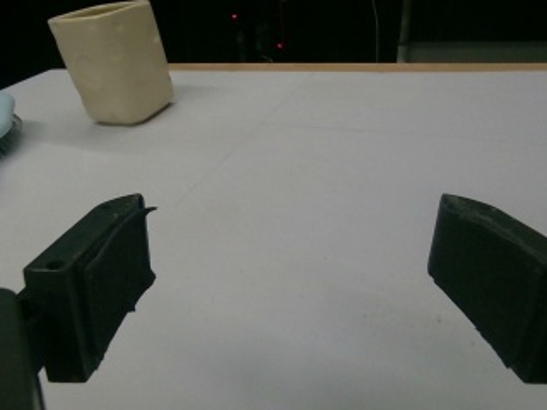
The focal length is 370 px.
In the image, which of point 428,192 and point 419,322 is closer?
point 419,322

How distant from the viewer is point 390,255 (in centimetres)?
19.8

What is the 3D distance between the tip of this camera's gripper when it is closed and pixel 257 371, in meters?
0.076

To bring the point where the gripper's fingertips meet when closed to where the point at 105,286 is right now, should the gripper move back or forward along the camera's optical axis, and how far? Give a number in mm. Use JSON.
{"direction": "back", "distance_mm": 42}

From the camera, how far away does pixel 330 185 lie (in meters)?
0.255

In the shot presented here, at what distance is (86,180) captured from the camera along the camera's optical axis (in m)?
0.304

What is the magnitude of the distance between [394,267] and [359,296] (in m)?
0.026

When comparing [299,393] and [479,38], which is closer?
[299,393]

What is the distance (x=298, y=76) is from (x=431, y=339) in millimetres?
367

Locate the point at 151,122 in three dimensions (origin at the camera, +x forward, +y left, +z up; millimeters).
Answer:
(391, 130, 88)

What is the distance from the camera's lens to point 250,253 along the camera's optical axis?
211 mm

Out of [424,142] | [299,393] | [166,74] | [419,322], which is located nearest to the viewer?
[299,393]

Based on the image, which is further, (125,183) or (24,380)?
(125,183)

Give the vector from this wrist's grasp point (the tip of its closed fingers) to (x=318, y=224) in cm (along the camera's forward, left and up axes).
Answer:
(11.2, -2.3, -0.5)

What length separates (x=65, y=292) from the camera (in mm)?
61

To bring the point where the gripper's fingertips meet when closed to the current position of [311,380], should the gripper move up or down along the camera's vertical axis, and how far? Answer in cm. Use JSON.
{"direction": "down", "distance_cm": 6.4}

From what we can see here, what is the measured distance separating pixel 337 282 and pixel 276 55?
6.326 ft

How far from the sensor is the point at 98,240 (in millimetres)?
71

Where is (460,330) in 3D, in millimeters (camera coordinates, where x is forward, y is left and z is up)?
(160, -79, -53)

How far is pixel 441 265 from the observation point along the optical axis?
0.098m

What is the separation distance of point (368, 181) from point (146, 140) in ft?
0.713

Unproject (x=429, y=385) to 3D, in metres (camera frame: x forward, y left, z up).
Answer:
(0.143, -0.059, -0.069)

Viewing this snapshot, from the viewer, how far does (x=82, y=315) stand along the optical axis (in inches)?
2.55

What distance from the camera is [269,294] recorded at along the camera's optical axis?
186 millimetres

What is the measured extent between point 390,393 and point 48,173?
1.058 ft

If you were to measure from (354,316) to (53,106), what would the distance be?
0.487 metres

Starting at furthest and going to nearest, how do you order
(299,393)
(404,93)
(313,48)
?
(313,48)
(404,93)
(299,393)
